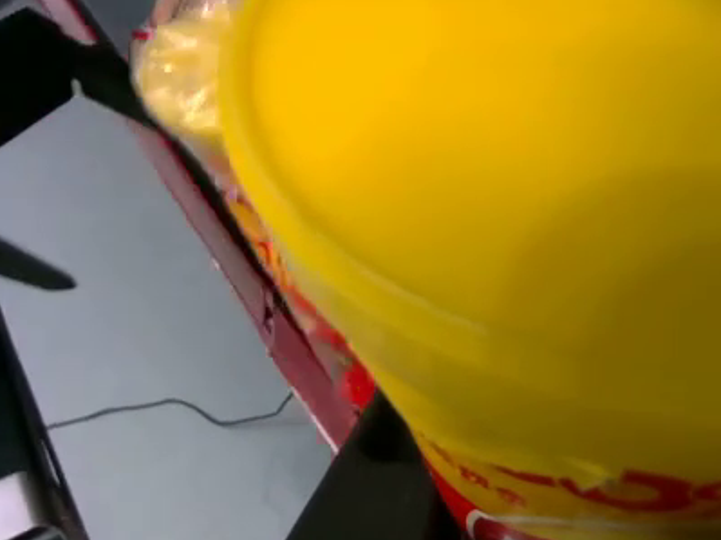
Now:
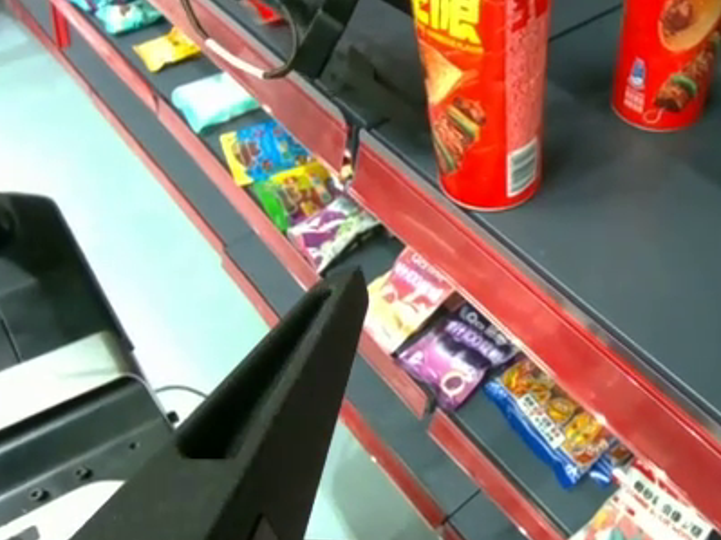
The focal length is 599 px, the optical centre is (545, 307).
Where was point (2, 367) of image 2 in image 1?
out of view
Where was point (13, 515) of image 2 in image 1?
out of view
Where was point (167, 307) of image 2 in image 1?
[166, 318]
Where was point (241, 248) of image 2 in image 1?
hidden
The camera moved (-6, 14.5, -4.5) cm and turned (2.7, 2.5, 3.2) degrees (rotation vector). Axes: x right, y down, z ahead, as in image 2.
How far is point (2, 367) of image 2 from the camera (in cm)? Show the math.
Match in image 1: out of view, so can't triangulate
Depth by eye ≈ 44.6 cm
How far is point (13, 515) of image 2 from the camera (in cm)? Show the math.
Match in image 1: out of view, so can't triangulate
Depth by eye ≈ 38.9 cm
